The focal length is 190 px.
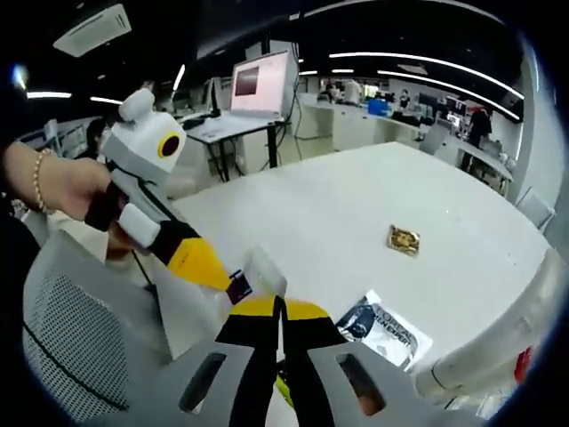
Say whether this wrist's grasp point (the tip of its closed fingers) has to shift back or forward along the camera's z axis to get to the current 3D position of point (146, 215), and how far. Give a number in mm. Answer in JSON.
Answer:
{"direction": "back", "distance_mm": 20}

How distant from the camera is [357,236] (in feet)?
0.990

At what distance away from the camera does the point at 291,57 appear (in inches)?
16.81

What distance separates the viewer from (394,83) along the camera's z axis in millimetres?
3536

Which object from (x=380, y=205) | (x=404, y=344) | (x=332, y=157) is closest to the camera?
(x=404, y=344)

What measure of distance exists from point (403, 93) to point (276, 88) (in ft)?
17.322

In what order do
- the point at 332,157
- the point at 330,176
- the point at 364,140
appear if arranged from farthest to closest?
1. the point at 364,140
2. the point at 332,157
3. the point at 330,176

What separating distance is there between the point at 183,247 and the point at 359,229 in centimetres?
28.6

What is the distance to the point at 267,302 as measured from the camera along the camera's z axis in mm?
99

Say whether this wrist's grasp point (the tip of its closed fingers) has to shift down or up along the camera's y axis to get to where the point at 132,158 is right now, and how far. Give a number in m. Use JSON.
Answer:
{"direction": "up", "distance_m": 0.101}

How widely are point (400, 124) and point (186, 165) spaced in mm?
2374

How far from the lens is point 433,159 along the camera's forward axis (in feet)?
2.217

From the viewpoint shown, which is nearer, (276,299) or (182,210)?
(276,299)

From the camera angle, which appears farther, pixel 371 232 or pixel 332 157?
pixel 332 157

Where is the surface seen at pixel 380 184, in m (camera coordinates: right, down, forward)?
(0.269, -0.081, 0.455)

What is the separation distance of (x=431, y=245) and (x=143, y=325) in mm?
473

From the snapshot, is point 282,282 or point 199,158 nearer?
point 282,282

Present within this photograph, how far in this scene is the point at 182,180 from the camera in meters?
1.302

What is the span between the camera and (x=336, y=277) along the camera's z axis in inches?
9.41

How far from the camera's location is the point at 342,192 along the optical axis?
16.61 inches

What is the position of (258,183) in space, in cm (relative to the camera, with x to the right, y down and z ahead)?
(-5.9, -7.9, 47.6)

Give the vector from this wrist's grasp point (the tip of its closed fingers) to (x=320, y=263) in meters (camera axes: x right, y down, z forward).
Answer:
(0.045, 0.015, 0.133)

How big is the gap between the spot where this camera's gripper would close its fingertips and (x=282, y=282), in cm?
1.7

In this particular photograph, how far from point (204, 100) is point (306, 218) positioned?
1301 millimetres

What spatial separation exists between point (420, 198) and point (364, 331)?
1.279 feet

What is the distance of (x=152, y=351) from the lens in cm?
14.4

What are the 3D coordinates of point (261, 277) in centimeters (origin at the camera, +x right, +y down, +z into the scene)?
(-1.5, 5.0, 14.2)
